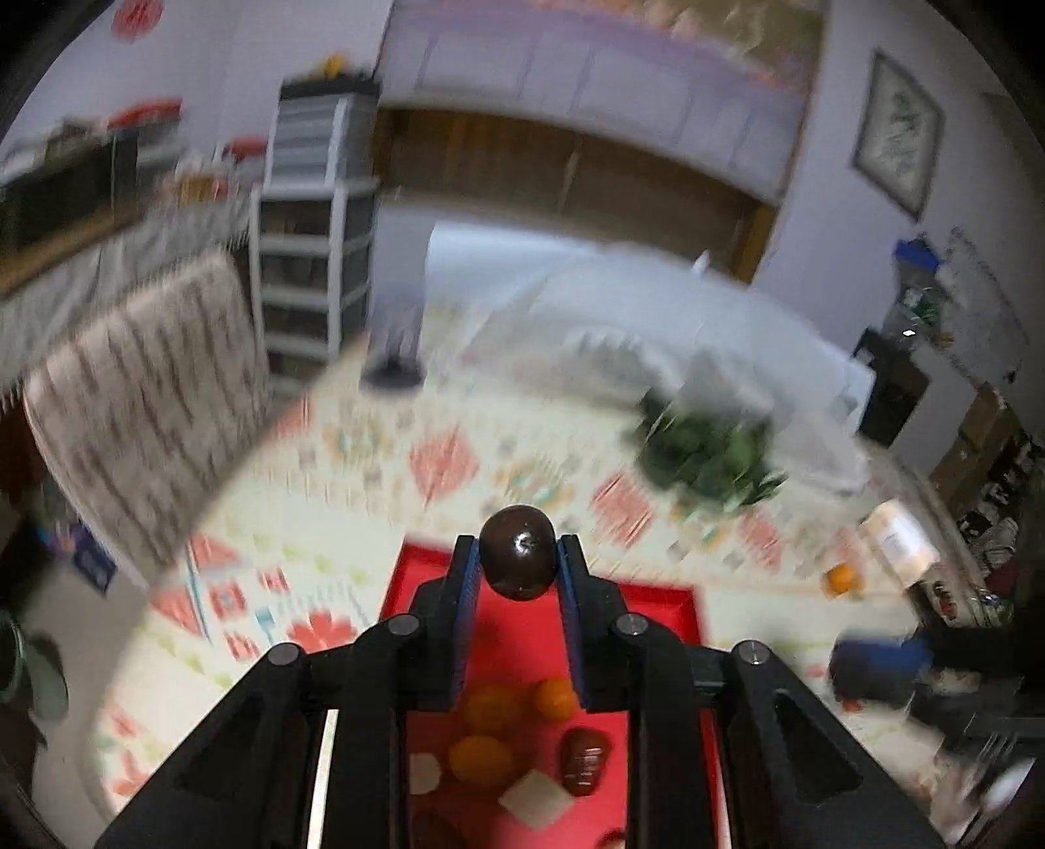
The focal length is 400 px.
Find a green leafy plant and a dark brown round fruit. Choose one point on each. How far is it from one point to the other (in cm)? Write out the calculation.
Green leafy plant: at (706, 451), depth ~ 40.1 cm
Dark brown round fruit: at (518, 552), depth ~ 10.8 cm
Difference across the image ~ 20.3 cm
Depth difference = 40.1 - 10.8 = 29.3 cm
Distance = sqrt(difference across the image**2 + depth difference**2) = sqrt(20.3**2 + 29.3**2) = 35.6 cm
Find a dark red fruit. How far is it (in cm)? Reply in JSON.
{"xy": [583, 761], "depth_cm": 17.8}
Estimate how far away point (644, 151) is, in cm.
112.5
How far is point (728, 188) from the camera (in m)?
1.147
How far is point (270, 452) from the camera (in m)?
0.340
